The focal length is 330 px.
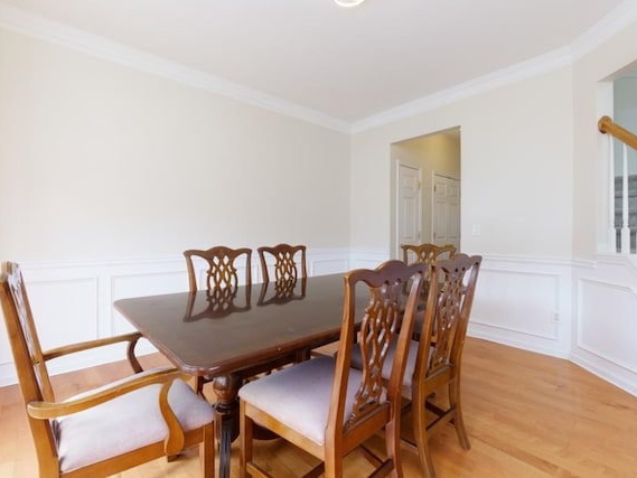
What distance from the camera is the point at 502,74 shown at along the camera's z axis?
3.19 metres

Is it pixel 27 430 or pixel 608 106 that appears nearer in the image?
pixel 27 430

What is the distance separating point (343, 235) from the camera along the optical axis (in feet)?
15.0

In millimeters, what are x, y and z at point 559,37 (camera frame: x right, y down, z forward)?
(1936, -1625, 2672)

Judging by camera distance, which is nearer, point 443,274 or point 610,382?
point 443,274

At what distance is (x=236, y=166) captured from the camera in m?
3.45

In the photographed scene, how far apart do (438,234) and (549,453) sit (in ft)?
12.2

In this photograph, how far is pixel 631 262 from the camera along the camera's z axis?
7.45 feet

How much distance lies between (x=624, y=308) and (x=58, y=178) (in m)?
4.26

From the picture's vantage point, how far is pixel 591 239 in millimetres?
2662

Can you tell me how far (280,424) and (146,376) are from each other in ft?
1.63

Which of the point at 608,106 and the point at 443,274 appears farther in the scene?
the point at 608,106

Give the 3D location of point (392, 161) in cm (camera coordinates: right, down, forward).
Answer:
(95, -101, 426)

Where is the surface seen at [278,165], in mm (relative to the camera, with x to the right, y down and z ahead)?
(-479, -869, 3818)

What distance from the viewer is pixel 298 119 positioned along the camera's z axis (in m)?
4.00

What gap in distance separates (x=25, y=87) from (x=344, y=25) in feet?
7.76

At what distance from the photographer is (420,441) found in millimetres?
1428

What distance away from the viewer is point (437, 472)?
1503mm

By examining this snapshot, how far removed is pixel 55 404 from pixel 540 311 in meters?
3.49

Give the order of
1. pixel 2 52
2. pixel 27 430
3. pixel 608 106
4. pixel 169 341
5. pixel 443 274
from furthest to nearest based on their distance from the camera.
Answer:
pixel 608 106
pixel 2 52
pixel 27 430
pixel 443 274
pixel 169 341

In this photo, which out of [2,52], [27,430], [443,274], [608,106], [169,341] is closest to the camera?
[169,341]

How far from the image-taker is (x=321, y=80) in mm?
3304

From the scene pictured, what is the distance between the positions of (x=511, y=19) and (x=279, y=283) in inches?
101
